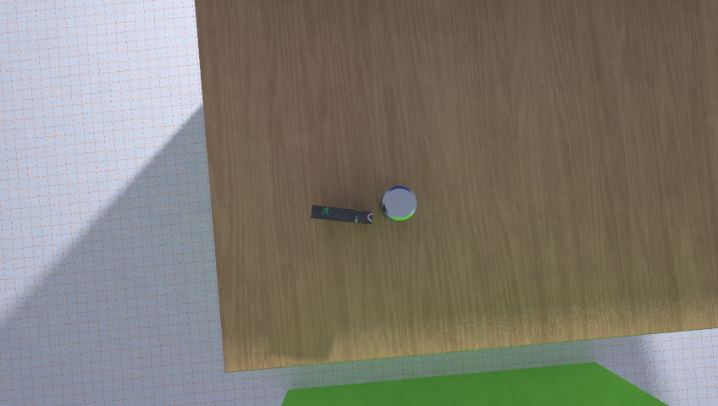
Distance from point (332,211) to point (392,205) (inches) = 3.7 inches
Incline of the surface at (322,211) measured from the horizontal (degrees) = 0°
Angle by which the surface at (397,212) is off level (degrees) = 1°
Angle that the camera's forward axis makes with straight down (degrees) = 2°
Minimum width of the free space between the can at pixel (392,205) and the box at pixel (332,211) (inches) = 0.7 inches
